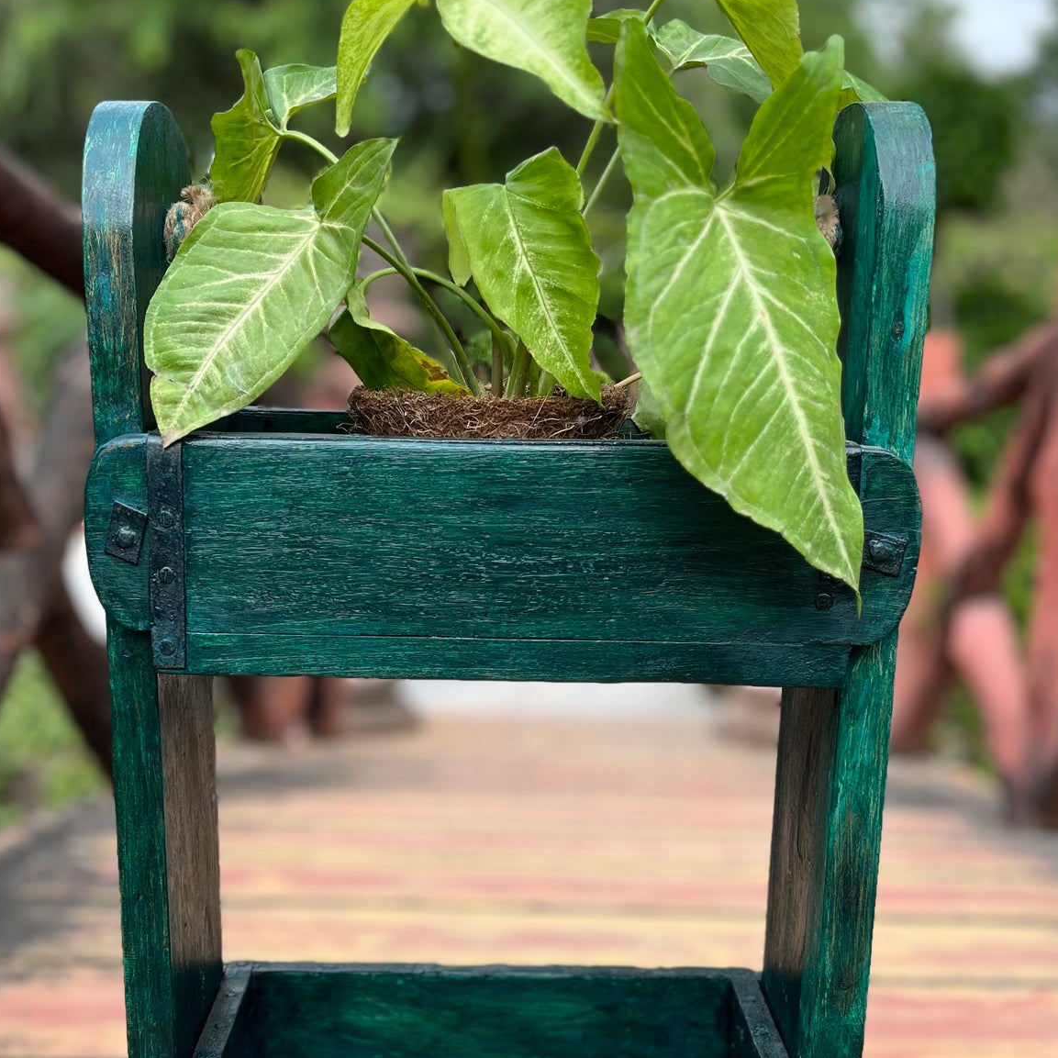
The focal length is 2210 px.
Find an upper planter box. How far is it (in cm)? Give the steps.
Location: (473, 557)
Opposite edges: (86, 523), (907, 590)
Size in pixels = √((907 - 86)² + (590 - 523)²) = 824 px
Actual size ≈ 35.9 cm
Distance = focal length × actual size / size in pixels = 2210 × 35.9 / 824 = 96.3 cm
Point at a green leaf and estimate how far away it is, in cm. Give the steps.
Location: (746, 309)
Opposite edges: (645, 44), (816, 565)
Size in pixels = √((816 - 645)² + (565 - 44)²) = 548 px
Actual size ≈ 22.6 cm
Distance = focal length × actual size / size in pixels = 2210 × 22.6 / 548 = 91.1 cm
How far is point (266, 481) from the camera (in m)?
0.95
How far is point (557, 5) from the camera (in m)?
0.92
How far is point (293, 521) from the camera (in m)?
0.96
